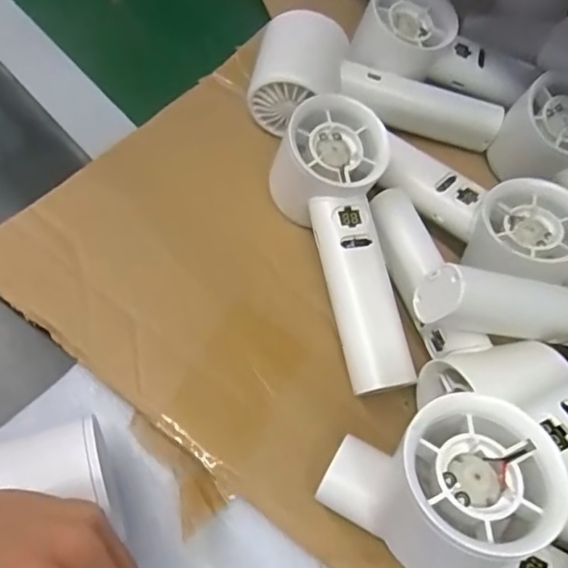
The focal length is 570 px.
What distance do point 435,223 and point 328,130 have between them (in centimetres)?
8.2

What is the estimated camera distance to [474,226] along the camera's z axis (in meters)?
0.317

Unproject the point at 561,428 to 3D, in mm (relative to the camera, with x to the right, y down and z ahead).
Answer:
(108, 56, 223)

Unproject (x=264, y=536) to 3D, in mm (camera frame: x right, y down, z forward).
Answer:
(-9, 117, 265)

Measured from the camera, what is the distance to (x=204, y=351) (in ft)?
0.960

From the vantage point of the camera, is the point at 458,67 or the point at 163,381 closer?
the point at 163,381

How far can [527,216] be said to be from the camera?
0.313m

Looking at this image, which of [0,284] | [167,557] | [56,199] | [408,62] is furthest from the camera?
[408,62]

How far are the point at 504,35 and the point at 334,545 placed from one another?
0.358m

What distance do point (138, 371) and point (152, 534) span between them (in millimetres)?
75

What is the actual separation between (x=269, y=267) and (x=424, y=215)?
0.312 feet

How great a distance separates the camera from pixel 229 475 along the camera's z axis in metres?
0.266

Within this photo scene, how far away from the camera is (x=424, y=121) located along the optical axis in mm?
363

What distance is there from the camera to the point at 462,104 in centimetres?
35.9

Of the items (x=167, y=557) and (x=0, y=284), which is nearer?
(x=167, y=557)

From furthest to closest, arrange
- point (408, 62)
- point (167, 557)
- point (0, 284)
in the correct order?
point (408, 62) > point (0, 284) > point (167, 557)

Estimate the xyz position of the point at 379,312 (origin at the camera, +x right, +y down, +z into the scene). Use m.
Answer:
(0.049, 0.015, 0.294)

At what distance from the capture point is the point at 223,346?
296mm

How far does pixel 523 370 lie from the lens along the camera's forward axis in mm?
271

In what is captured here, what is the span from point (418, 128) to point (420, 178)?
53 mm

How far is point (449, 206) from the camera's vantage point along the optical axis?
1.067 ft

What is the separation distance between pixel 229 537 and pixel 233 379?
0.073 meters

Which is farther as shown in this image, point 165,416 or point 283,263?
point 283,263
